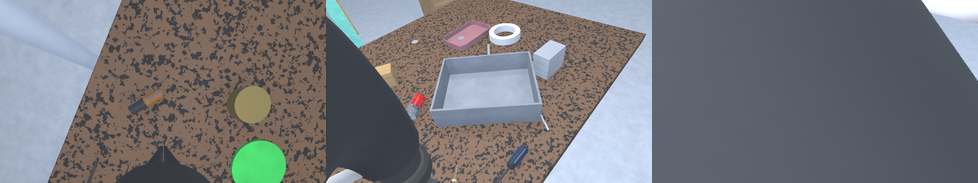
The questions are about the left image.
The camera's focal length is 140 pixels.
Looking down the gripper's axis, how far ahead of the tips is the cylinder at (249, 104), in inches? Roughly 0.6 in
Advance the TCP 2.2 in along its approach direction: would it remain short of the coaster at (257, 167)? Nope
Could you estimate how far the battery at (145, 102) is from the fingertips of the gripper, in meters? Roughly 0.068 m
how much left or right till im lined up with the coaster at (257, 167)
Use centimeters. Right: 14.7 cm
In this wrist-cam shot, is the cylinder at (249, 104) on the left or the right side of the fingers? Right
